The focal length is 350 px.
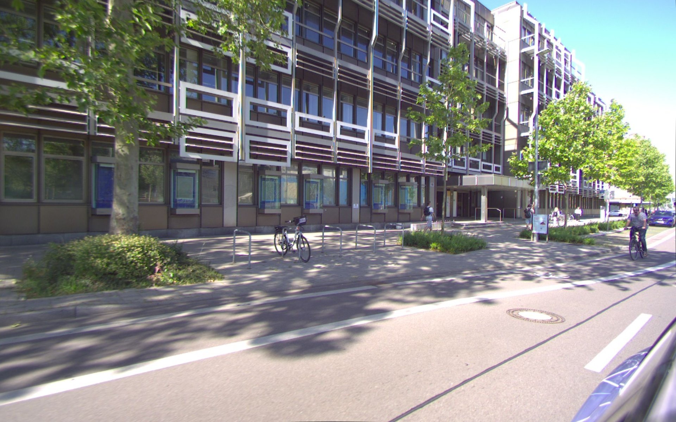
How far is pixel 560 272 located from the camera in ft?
29.3

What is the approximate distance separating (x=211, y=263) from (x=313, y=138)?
9166mm

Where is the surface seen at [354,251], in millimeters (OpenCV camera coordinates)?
(680, 1378, 11296)

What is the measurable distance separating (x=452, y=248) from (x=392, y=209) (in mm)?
9544

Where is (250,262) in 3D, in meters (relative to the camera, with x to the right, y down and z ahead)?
(-2.01, 1.28, 8.42)

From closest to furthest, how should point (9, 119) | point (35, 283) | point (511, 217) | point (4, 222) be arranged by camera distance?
point (35, 283) → point (9, 119) → point (4, 222) → point (511, 217)

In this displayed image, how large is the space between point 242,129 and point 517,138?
29.7m

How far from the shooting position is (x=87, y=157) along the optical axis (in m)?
11.7

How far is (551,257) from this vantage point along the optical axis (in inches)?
443

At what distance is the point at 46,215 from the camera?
36.2ft

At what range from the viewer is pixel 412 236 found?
13752mm

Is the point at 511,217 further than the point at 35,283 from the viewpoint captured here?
Yes

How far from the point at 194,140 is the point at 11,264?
7.56 meters

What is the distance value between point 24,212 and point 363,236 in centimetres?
1190

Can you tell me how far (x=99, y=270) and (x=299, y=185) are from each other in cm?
1155

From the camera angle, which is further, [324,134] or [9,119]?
[324,134]

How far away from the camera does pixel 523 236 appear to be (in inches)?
689

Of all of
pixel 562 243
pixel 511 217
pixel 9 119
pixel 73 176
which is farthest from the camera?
pixel 511 217

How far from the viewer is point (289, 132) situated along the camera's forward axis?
614 inches

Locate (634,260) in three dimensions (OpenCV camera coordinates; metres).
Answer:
(9.67, 1.65, 11.24)

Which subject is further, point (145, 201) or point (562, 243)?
point (562, 243)

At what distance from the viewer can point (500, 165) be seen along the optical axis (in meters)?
35.3

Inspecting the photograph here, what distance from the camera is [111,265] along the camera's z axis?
6507 millimetres
